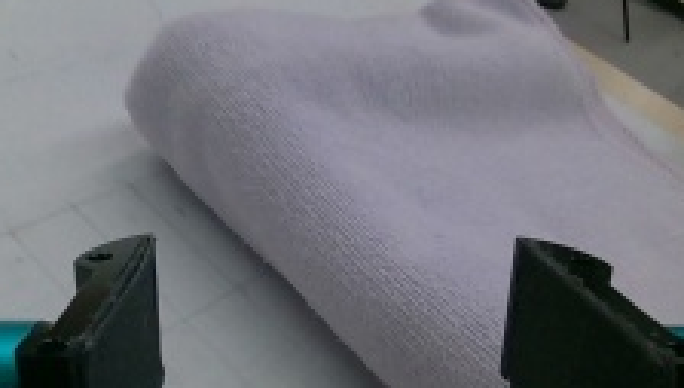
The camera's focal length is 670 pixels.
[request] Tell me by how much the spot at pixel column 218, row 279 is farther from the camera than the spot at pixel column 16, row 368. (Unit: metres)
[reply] about 0.113 m
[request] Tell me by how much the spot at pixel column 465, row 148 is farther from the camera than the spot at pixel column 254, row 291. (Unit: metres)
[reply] about 0.039 m
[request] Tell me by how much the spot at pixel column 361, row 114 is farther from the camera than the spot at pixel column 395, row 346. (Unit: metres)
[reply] about 0.044 m
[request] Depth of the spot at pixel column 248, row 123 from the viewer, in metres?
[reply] about 0.169 m
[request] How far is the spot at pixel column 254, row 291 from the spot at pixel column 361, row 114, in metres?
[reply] about 0.059 m
